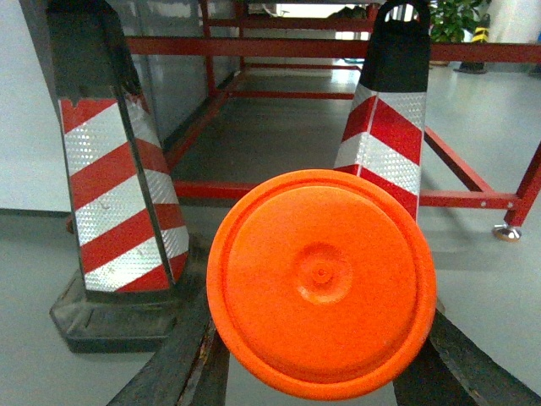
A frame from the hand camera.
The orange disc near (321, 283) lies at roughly 0.07m from the camera.
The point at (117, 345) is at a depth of 0.70m.
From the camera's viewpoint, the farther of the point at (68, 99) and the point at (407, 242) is the point at (68, 99).
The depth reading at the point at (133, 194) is 0.64m.
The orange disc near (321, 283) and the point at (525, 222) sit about 1.41m from each other.
